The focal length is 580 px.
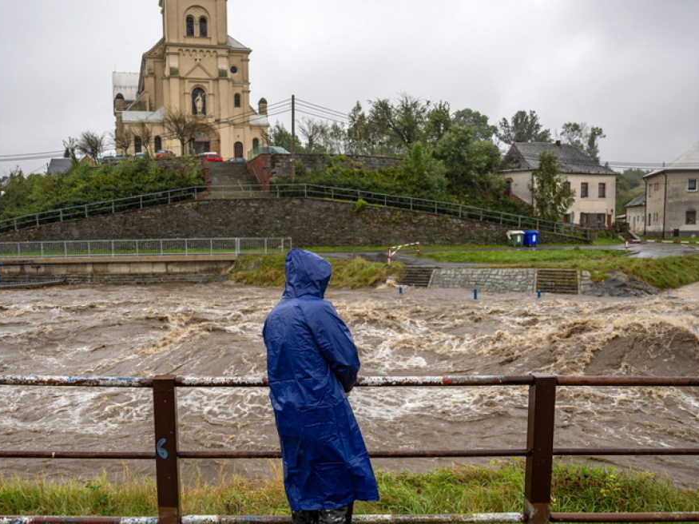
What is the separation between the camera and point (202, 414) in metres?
11.0

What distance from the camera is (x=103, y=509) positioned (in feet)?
13.8

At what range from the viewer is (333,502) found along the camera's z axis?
9.60ft

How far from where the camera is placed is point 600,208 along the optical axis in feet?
167

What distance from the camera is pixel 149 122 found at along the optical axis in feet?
186

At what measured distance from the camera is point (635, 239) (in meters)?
42.6

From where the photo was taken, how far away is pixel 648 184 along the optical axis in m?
52.6

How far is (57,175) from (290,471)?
51493 millimetres

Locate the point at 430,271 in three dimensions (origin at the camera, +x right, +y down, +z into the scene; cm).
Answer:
(386, 43, 2754)

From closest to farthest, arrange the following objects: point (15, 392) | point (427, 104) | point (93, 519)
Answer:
point (93, 519), point (15, 392), point (427, 104)

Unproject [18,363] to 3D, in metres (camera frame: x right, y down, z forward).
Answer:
(-8.90, 2.72, 15.21)

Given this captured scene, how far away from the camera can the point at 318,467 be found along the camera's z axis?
2918mm

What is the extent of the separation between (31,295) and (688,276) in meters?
29.7

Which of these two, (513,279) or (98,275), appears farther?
(98,275)

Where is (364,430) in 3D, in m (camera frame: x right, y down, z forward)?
(0.26, 2.93, 10.03)

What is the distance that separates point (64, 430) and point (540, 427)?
374 inches

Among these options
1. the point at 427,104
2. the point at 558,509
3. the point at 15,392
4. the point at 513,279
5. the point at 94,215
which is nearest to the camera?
the point at 558,509

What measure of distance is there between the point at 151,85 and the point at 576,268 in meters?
50.5

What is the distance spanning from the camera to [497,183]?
45.6 meters

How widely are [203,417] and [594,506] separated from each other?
26.2 ft

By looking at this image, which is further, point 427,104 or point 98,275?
point 427,104

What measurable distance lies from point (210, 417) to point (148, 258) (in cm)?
2230

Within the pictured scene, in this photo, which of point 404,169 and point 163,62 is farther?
point 163,62
